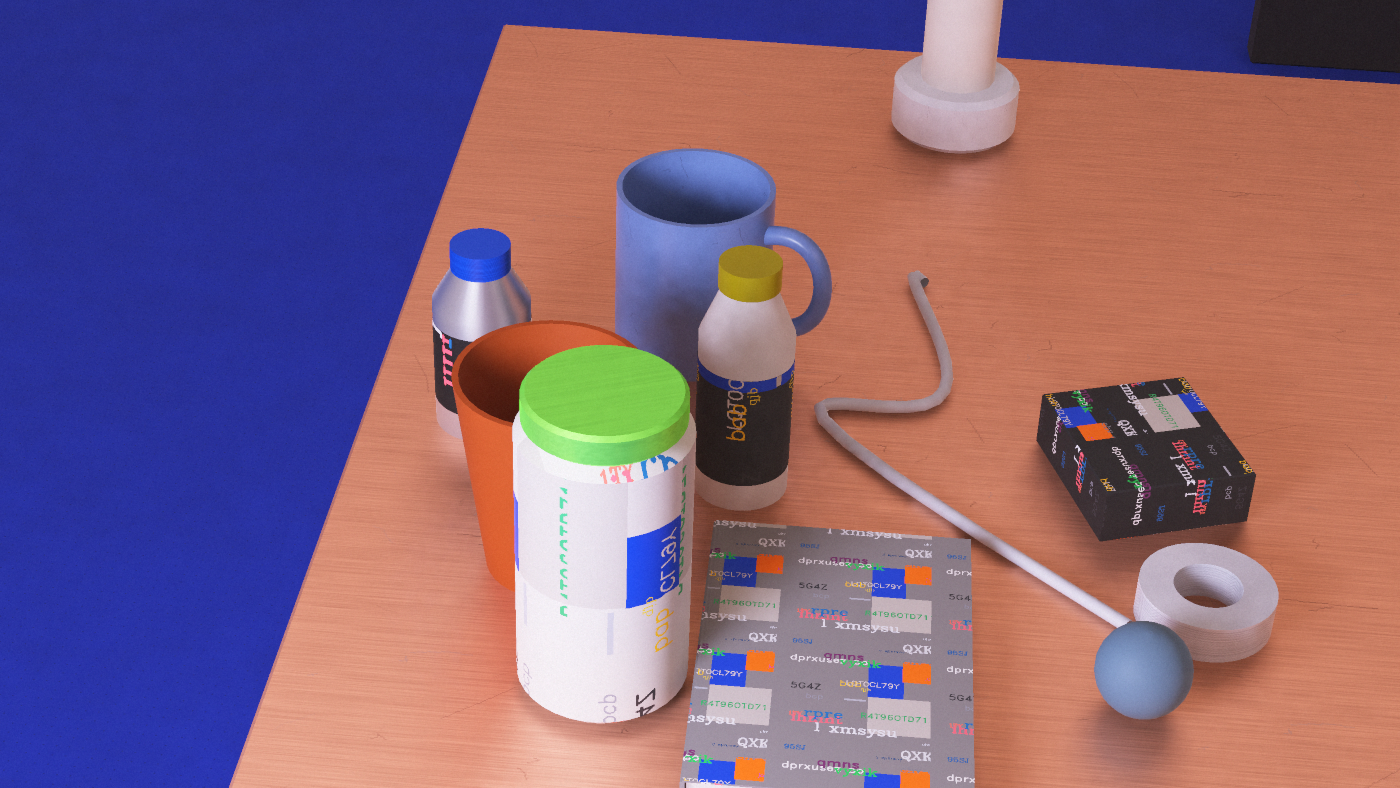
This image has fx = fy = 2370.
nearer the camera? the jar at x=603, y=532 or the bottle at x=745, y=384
The jar.
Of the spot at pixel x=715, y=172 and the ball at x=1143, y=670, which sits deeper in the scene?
The spot at pixel x=715, y=172.
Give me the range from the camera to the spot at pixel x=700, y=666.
About 1036 millimetres.
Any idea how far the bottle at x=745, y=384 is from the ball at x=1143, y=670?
About 231 millimetres.
